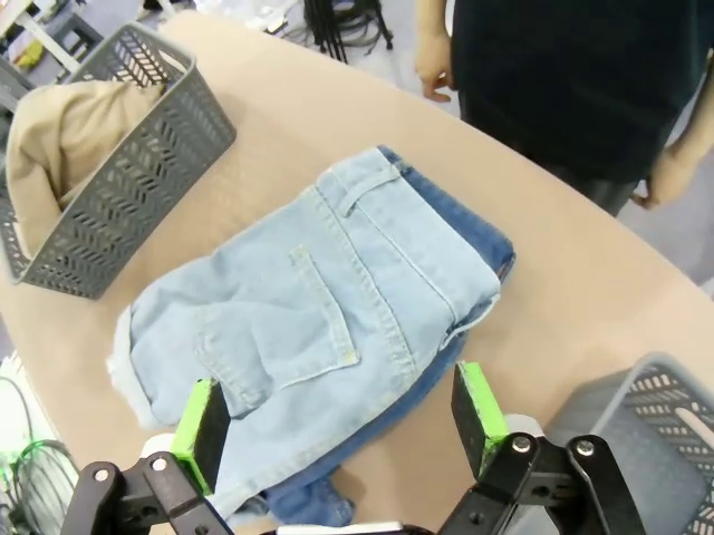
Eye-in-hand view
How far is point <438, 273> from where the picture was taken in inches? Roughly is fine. 10
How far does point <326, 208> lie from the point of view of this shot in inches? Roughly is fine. 13
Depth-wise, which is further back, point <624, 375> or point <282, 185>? point <282, 185>
